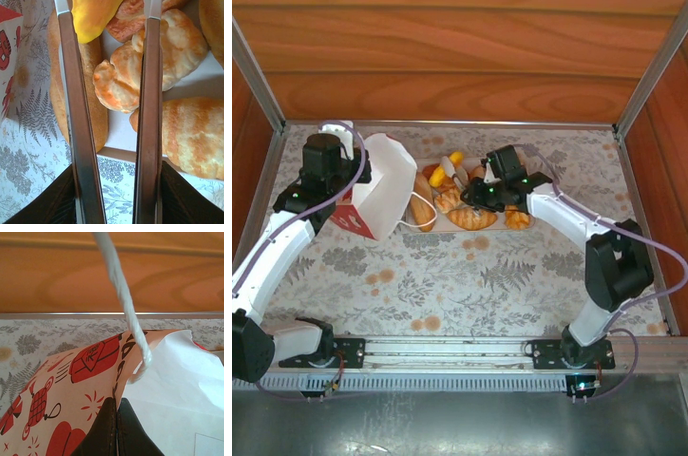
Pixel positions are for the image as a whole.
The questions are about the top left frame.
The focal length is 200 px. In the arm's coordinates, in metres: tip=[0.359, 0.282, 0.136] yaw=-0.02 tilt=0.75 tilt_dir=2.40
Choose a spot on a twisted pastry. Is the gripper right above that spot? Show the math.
Twisted pastry: pixel (118, 79)
Spot straight below the gripper: (118, 171)
Offset right in the image ≈ -0.048 m
Offset up in the image ≈ 0.057 m
Image right, in the arm's axes = (cos(yaw), sin(yaw)) = (cos(-0.02), sin(-0.02)) = (1.000, -0.020)
Image up, in the arm's axes = (-sin(yaw), cos(yaw)) = (0.020, 1.000)
Move = offset right * image right + offset up * image up = -0.048 * (1.000, -0.020) + 0.057 * (0.020, 1.000) = (-0.047, 0.058) m
New position = tip + move = (0.359, 0.282) + (-0.047, 0.058) = (0.312, 0.340) m
Length of the move = sqrt((-0.047)^2 + 0.058^2) = 0.075 m
Lined up (within 0.02 m)? 0.075 >= 0.02, so no
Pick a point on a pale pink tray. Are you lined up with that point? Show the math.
Pale pink tray: pixel (121, 134)
Spot straight below the gripper: (118, 171)
Offset right in the image ≈ -0.075 m
Offset up in the image ≈ -0.002 m
Image right, in the arm's axes = (cos(yaw), sin(yaw)) = (cos(-0.02), sin(-0.02)) = (1.000, -0.020)
Image up, in the arm's axes = (-sin(yaw), cos(yaw)) = (0.020, 1.000)
Move = offset right * image right + offset up * image up = -0.075 * (1.000, -0.020) + (-0.002) * (0.020, 1.000) = (-0.075, -0.001) m
New position = tip + move = (0.359, 0.282) + (-0.075, -0.001) = (0.284, 0.281) m
Length of the move = sqrt((-0.075)^2 + (-0.001)^2) = 0.075 m
Lined up (within 0.02 m)? 0.075 >= 0.02, so no
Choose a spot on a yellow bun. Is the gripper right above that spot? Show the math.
Yellow bun: pixel (96, 5)
Spot straight below the gripper: (118, 171)
Offset right in the image ≈ -0.050 m
Offset up in the image ≈ 0.115 m
Image right, in the arm's axes = (cos(yaw), sin(yaw)) = (cos(-0.02), sin(-0.02)) = (1.000, -0.020)
Image up, in the arm's axes = (-sin(yaw), cos(yaw)) = (0.020, 1.000)
Move = offset right * image right + offset up * image up = -0.050 * (1.000, -0.020) + 0.115 * (0.020, 1.000) = (-0.048, 0.116) m
New position = tip + move = (0.359, 0.282) + (-0.048, 0.116) = (0.311, 0.398) m
Length of the move = sqrt((-0.048)^2 + 0.116^2) = 0.126 m
Lined up (within 0.02 m)? 0.126 >= 0.02, so no
